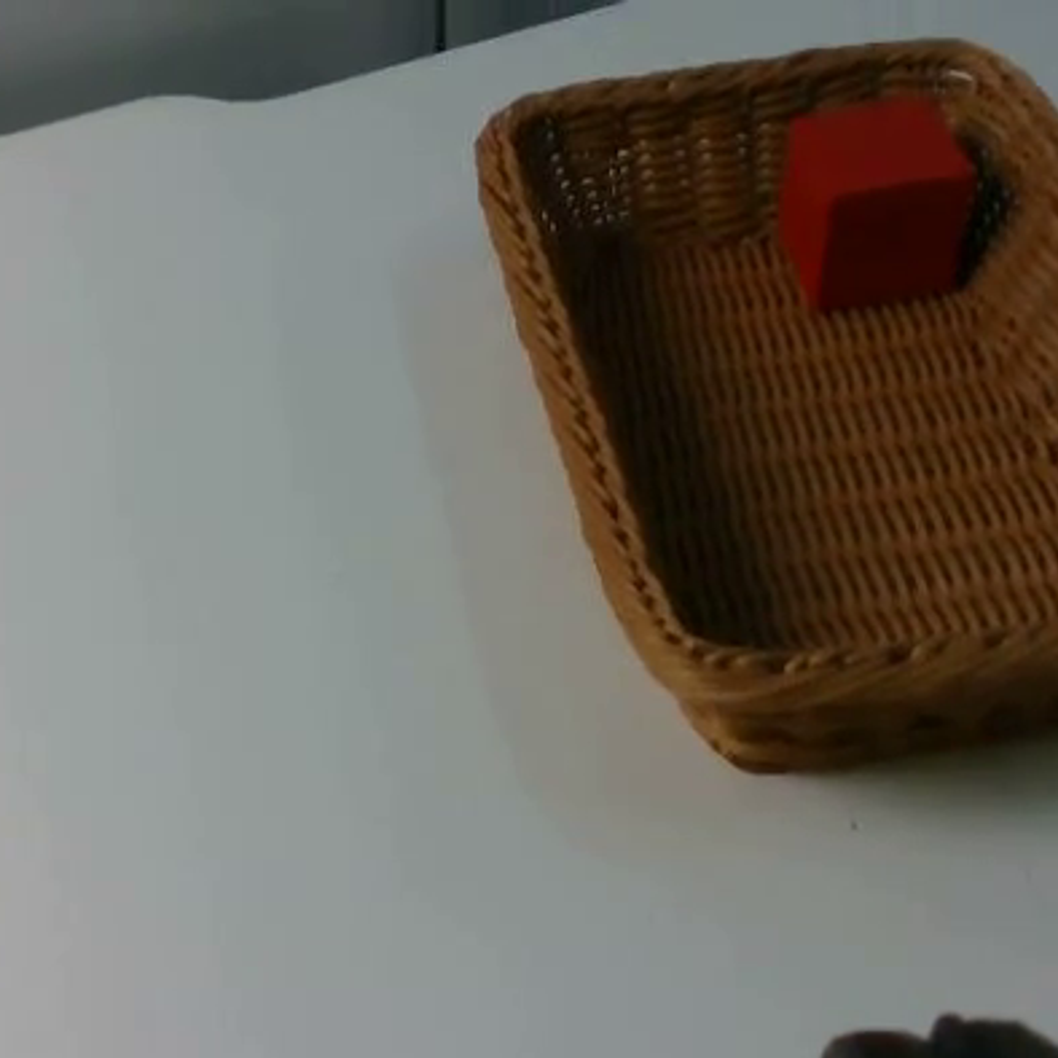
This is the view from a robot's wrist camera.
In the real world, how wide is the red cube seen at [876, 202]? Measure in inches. About 2.6 in
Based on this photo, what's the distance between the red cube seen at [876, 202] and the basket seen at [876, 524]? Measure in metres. About 0.114 m
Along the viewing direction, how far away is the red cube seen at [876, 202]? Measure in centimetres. About 55.7 cm
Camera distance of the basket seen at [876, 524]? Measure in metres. About 0.529 m
